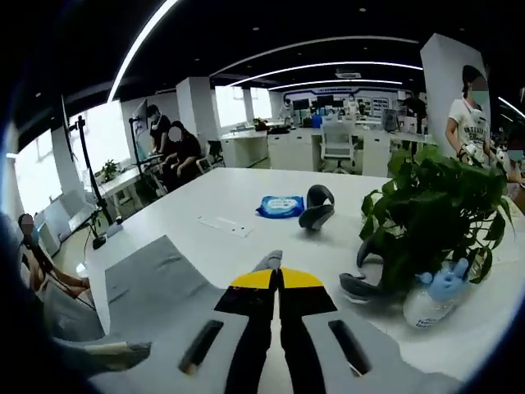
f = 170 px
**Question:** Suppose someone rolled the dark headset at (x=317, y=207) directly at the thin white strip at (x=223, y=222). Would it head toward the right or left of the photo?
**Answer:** left

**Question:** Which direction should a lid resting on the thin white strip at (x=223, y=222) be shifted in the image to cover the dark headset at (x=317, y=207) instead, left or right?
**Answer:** right

